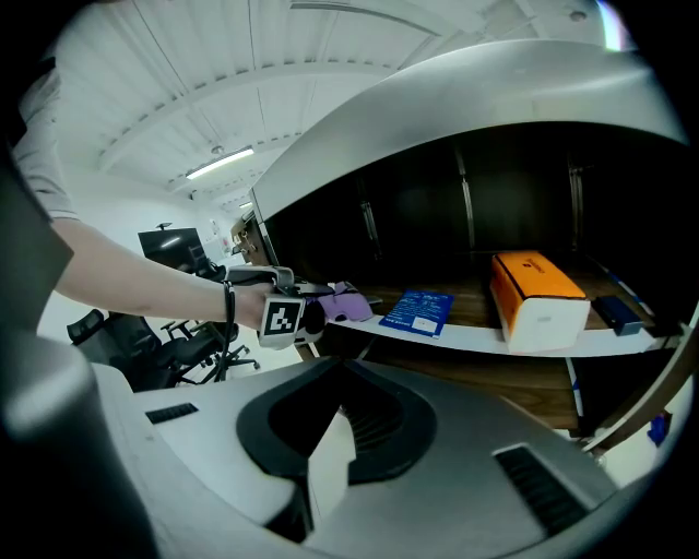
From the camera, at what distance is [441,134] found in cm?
9.9

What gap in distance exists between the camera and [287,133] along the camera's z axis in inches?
94.17

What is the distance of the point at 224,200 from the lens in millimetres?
3797

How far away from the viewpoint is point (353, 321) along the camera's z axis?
29.6 centimetres

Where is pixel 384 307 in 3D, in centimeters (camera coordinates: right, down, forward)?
(7.7, 5.9, 32.2)

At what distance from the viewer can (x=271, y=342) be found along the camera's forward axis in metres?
0.19

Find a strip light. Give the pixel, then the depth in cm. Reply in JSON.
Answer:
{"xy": [222, 163], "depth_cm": 189.7}

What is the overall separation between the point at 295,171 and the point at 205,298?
21.1 centimetres

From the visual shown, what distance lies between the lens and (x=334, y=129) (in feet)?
0.47

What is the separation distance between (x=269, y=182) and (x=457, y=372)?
64.0cm

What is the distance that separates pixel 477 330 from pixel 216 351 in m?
1.53

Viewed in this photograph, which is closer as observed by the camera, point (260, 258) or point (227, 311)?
point (227, 311)

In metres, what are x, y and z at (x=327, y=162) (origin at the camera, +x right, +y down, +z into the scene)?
(-0.023, -0.137, 0.171)

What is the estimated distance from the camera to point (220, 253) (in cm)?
275.5

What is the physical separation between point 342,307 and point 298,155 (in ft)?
0.84

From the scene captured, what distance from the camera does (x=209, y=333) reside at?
104.8 cm

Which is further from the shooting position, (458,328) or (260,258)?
(260,258)
